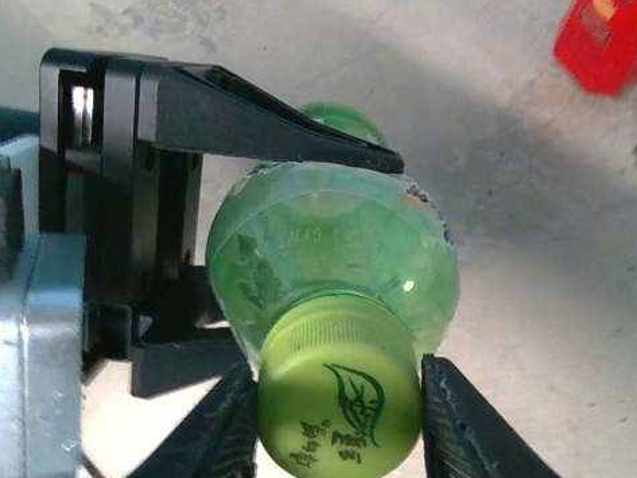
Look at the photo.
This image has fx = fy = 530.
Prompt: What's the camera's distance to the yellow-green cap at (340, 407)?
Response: Roughly 4 in.

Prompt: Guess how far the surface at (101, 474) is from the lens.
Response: Roughly 14 in.

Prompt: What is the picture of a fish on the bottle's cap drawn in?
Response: It's a leaf, not a fish, drawn in dark lines.

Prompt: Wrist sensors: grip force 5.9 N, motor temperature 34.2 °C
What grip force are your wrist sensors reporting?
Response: The reported grip force is 5.9 N.

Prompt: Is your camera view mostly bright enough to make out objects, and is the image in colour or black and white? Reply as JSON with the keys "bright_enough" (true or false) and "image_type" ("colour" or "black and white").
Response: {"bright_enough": true, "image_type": "colour"}

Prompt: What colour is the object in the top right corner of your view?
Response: Mostly red

